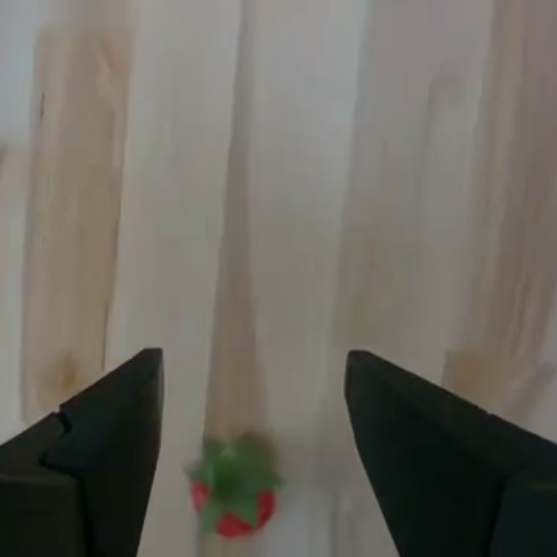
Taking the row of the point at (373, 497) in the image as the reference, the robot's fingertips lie above it.
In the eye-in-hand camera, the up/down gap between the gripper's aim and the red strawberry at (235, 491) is 10.1 cm down.
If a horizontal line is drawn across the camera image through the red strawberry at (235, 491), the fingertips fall above it.
